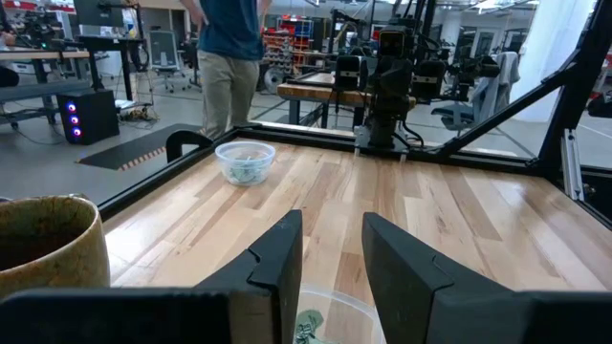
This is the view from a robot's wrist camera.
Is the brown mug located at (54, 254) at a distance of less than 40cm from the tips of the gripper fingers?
yes

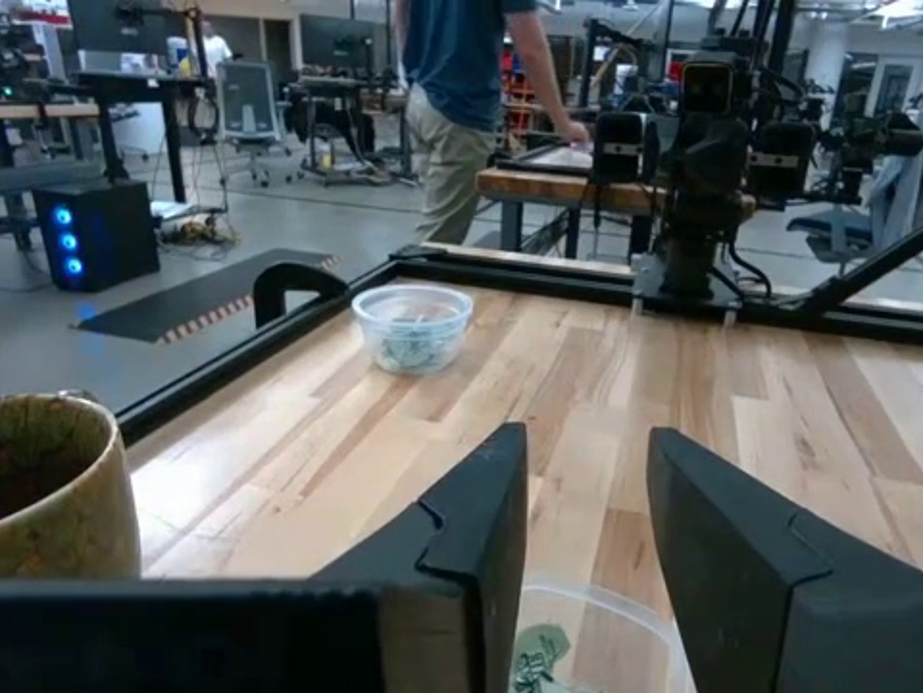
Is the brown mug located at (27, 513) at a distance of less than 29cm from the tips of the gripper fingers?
yes

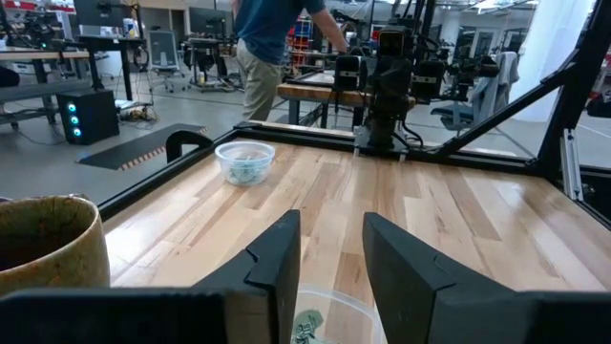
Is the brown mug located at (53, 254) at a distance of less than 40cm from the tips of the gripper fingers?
yes

